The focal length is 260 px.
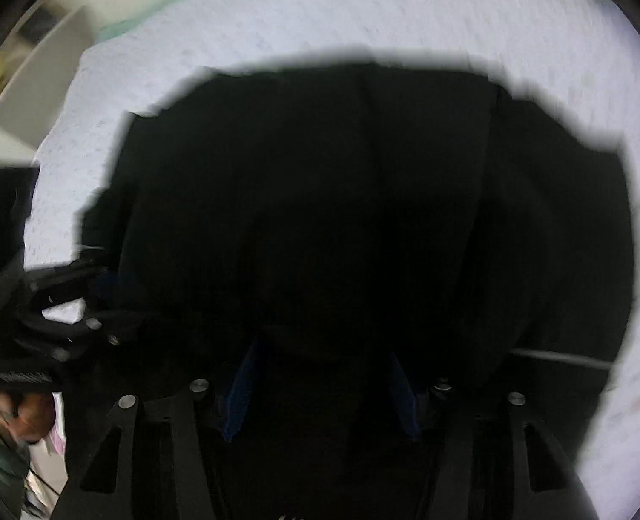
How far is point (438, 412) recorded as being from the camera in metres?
0.066

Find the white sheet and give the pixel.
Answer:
[367,23]

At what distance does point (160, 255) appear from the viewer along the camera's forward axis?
0.139 metres

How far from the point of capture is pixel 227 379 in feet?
0.259

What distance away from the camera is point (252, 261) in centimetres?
12.3

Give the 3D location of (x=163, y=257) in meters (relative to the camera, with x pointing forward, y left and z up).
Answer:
(0.138, 0.095, 0.002)

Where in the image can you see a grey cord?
(563,357)

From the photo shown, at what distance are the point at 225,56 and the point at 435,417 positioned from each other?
462mm

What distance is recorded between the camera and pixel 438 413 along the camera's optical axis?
0.066 m

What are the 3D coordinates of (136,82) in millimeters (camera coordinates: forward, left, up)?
(350, 384, 377)

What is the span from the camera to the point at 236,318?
126 millimetres

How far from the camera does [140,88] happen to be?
0.349 metres

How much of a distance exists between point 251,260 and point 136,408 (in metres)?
0.084

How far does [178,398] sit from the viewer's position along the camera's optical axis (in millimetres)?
66

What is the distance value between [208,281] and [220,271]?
1.0 cm
